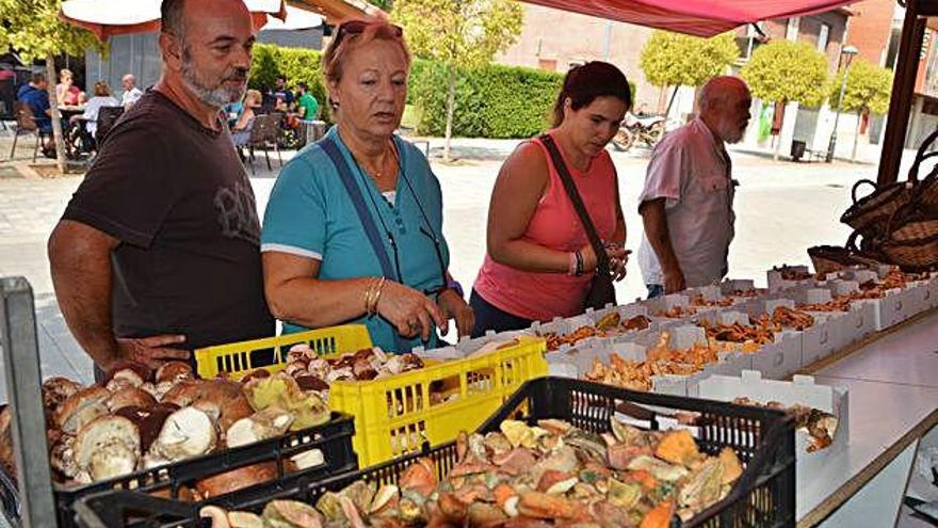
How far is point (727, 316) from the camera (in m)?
2.79
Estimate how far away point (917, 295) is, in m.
3.40
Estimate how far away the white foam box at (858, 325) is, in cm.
291.4
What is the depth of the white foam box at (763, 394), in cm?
184.7
